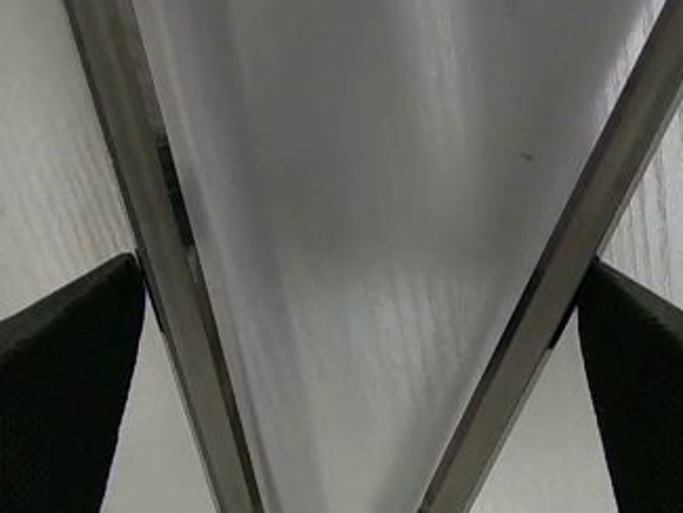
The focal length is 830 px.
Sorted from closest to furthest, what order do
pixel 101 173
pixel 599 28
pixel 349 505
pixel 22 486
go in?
1. pixel 22 486
2. pixel 599 28
3. pixel 101 173
4. pixel 349 505

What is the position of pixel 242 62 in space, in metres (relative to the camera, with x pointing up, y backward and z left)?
(0.035, -0.146, 0.018)

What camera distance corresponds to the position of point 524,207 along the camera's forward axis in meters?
0.15

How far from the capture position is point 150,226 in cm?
16.2

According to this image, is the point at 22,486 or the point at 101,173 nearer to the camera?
the point at 22,486

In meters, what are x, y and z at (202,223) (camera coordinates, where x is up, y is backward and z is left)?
(0.007, -0.161, 0.027)

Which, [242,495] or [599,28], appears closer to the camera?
[599,28]

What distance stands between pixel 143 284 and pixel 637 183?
0.09 m

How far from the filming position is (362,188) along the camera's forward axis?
154 millimetres

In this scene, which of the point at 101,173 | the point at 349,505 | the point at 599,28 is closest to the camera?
the point at 599,28

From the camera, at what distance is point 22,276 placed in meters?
0.17

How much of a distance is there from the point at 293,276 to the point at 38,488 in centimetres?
6.8

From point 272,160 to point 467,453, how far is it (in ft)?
0.25

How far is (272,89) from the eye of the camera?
14.8 cm

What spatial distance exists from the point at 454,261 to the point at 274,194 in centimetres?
3.7

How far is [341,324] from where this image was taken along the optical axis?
16.8cm

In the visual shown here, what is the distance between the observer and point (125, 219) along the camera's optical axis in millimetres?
162

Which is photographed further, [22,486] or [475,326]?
[475,326]

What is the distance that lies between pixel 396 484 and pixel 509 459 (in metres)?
0.03

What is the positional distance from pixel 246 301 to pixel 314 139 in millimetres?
37

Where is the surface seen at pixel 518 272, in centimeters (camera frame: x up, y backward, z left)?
(-0.3, -15.9, -3.4)

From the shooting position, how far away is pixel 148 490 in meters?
0.19

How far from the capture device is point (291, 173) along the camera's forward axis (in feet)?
0.51
